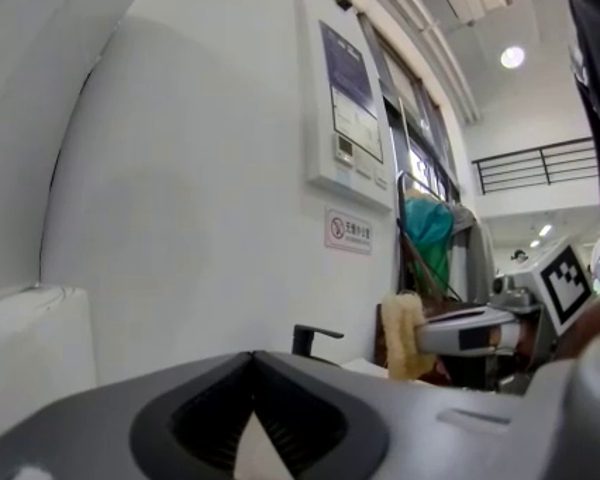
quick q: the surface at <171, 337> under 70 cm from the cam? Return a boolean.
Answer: true
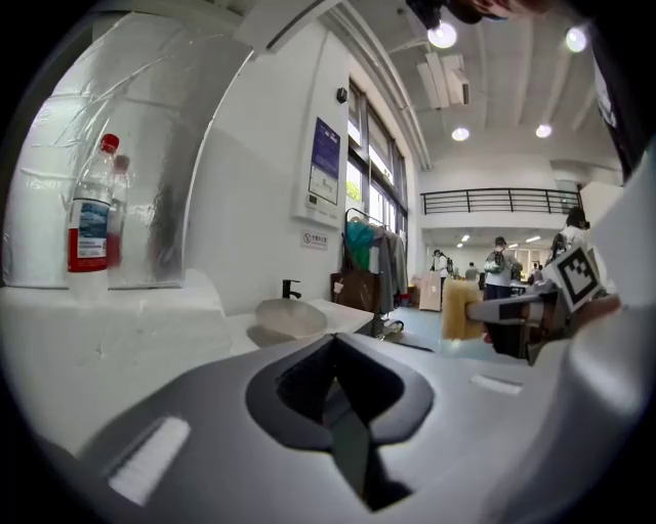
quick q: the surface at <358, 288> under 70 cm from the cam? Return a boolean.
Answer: false
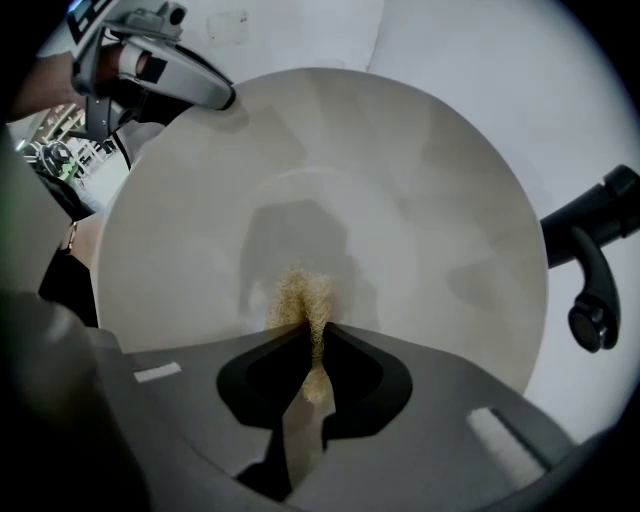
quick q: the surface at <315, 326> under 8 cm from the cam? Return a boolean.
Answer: false
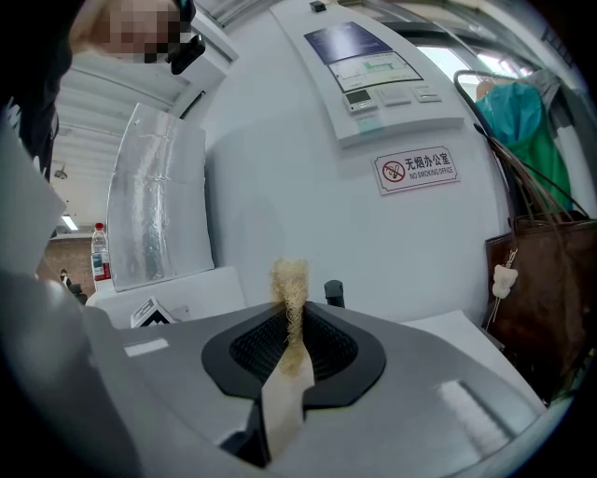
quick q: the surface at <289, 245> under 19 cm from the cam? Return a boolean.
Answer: false
